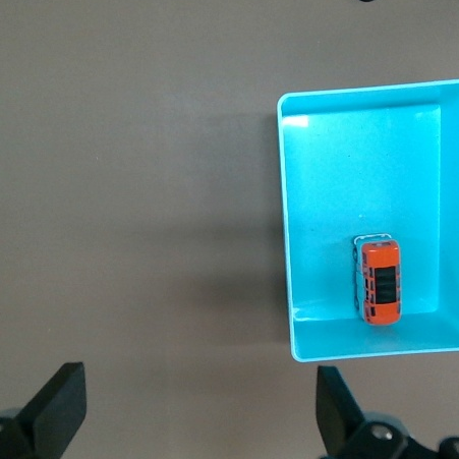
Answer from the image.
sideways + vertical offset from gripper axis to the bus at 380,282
Right by 21.0 cm, down by 4.6 cm
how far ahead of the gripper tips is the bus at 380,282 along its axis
Approx. 34.4 cm
